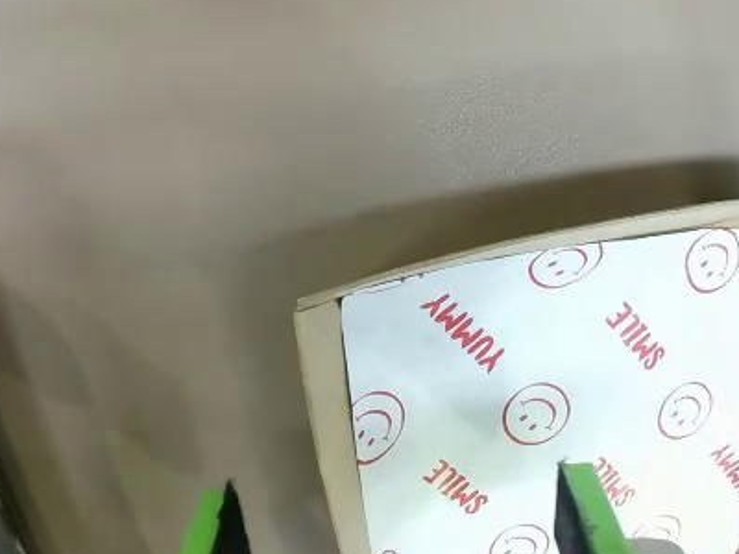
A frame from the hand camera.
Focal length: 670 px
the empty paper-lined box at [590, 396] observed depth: 160 mm
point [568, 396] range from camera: 160 mm
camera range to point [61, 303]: 146 mm
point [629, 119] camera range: 147 mm
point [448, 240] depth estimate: 150 mm
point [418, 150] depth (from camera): 145 mm
